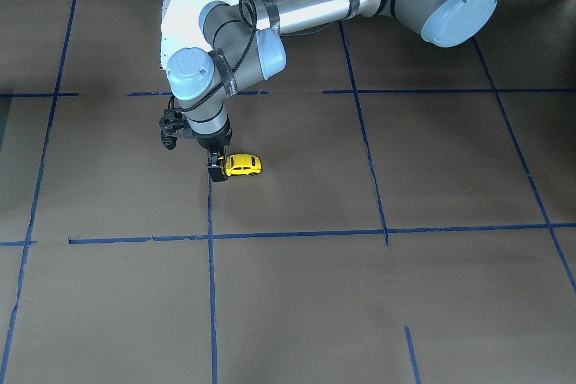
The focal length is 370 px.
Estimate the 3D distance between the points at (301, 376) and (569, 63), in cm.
119.8
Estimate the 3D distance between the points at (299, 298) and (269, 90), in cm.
54.7
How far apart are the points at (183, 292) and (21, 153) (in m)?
0.519
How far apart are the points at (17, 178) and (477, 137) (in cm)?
115.5
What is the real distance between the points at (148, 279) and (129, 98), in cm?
47.8
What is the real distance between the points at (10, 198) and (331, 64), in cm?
89.7
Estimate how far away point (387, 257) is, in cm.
83.4
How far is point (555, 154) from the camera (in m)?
0.968
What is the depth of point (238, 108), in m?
0.975
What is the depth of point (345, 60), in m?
1.061
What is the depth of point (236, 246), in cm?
82.6
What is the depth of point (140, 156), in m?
0.911
